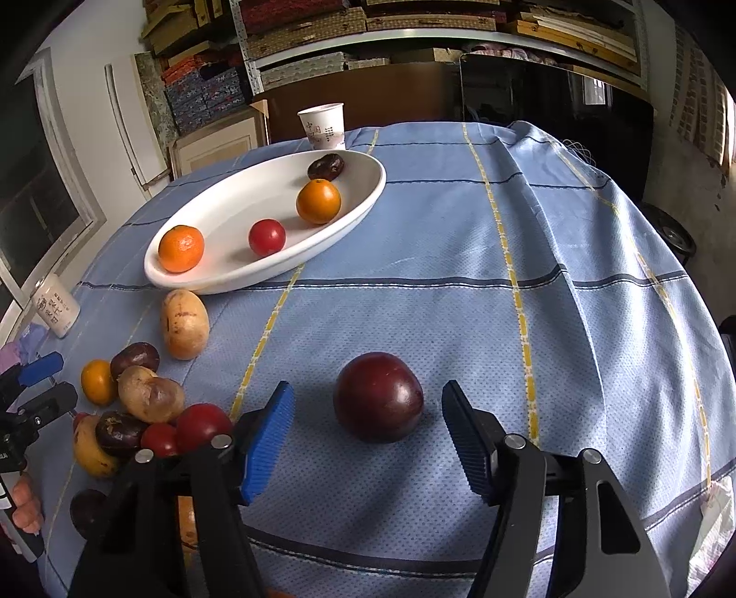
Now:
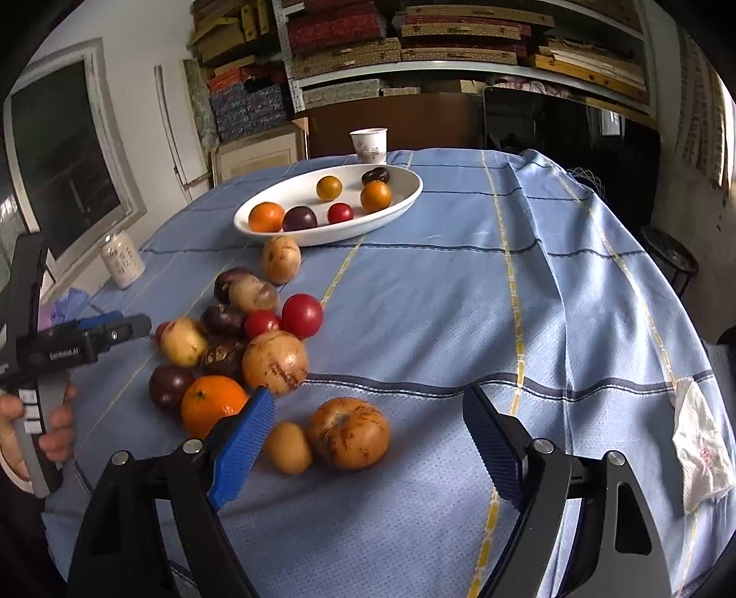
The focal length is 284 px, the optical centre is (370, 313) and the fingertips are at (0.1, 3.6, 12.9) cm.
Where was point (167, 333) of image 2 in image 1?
[76, 438]
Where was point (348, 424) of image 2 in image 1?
out of view
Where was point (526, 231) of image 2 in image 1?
[540, 245]
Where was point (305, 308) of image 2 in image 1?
[204, 425]
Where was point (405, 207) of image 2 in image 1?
[359, 216]
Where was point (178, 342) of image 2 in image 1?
[85, 456]
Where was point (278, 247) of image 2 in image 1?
[171, 314]
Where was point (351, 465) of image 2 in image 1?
out of view
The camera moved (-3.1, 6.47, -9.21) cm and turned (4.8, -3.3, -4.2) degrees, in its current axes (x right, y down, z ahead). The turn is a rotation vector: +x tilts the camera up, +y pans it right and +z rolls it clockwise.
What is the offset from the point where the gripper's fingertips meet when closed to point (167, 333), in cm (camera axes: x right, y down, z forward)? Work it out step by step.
Same point in image 1: (76, 438)
Lens distortion: too large to triangulate
Depth ≈ 18.8 cm
Right of the camera ≈ -16.5 cm
Down from the camera ≈ 1.6 cm
Offset = (right, down, depth) - fingertips = (-16.5, 1.6, 18.8) - (0.1, 3.6, 12.9) = (-16.6, -2.0, 5.9) cm
Between the fingers? no
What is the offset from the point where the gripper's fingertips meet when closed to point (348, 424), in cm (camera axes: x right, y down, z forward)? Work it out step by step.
Same point in image 1: out of view, so can't triangulate
Depth ≈ 13.0 cm
Right of the camera ≈ -1.1 cm
Down from the camera ≈ 5.4 cm
Offset = (right, down, depth) - fingertips = (-1.1, 5.4, 13.0) - (0.1, 3.6, 12.9) = (-1.2, 1.8, 0.1) cm
Between the fingers? maybe
